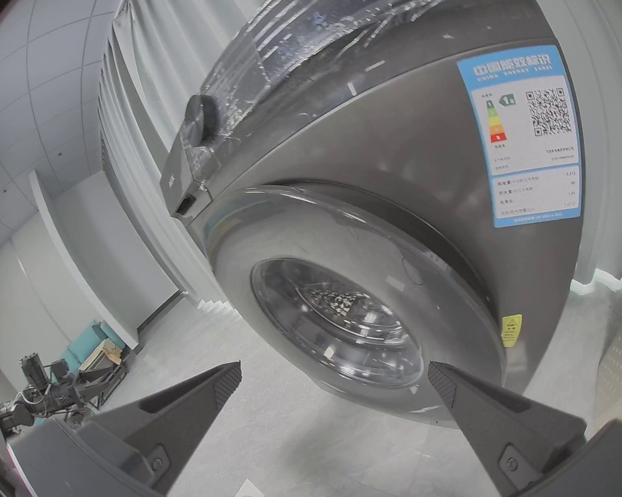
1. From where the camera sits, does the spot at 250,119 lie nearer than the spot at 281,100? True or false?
false
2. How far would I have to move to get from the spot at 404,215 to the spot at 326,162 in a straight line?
~7.5cm
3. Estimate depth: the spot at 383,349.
~36.3cm
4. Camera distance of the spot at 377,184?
~14.7cm
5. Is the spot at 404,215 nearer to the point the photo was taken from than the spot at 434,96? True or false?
false
